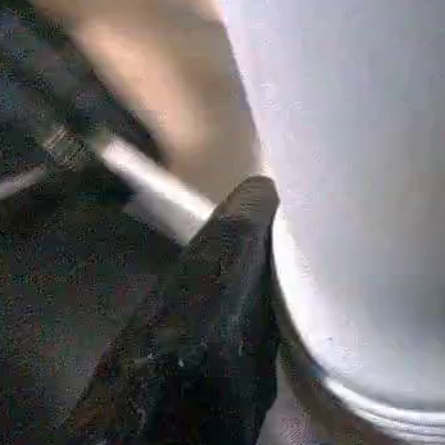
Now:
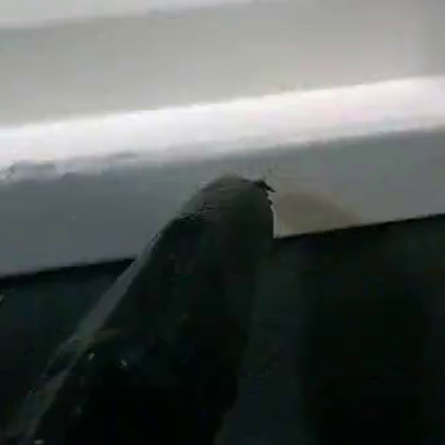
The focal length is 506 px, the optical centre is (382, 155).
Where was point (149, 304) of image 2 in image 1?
on the gripper
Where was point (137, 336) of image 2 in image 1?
on the gripper
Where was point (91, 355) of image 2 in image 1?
on the gripper
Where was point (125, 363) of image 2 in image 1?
on the gripper
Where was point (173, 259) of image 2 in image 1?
on the gripper
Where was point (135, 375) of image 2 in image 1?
on the gripper
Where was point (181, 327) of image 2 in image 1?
on the gripper
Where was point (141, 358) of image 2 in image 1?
on the gripper
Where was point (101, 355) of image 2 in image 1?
on the gripper
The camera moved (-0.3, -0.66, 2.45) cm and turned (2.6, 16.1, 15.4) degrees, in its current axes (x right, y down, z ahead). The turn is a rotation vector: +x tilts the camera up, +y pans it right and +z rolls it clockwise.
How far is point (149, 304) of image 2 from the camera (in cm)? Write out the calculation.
Match in image 1: it moves with the camera, so can't triangulate
Estimated depth ≈ 6.1 cm
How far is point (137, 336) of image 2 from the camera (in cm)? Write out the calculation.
Match in image 1: it moves with the camera, so can't triangulate
Estimated depth ≈ 5.6 cm
